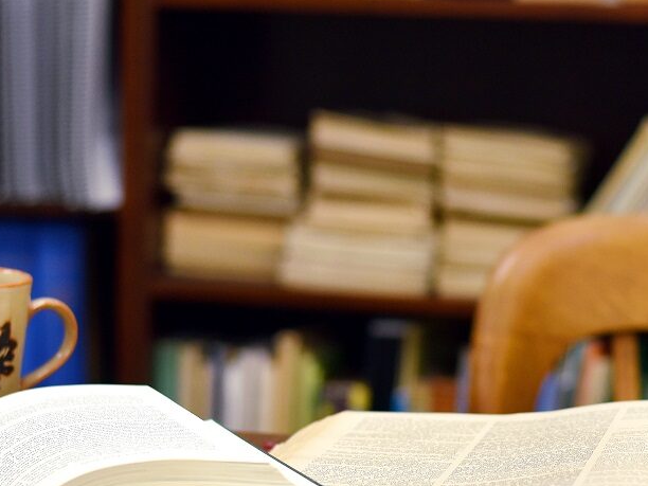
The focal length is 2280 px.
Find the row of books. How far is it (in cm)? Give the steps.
Position in the image: (363, 200)
Endpoints: (165, 213), (576, 191)
Apparent size = √((576 − 165)² + (213 − 191)²) = 412 px
True size ≈ 48.8 cm
Distance = focal length × true size / apparent size = 2280 × 48.8 / 412 = 270.1 cm
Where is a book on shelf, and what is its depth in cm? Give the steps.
Position in the image: (234, 169)
Endpoints: (163, 163), (301, 176)
Apparent size = √((301 − 163)² + (176 − 163)²) = 139 px
True size ≈ 16.6 cm
Distance = focal length × true size / apparent size = 2280 × 16.6 / 139 = 272.3 cm
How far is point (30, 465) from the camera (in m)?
1.532
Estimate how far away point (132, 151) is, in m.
2.698
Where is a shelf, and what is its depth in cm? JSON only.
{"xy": [519, 11], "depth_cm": 258.6}
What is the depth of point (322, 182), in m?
2.713
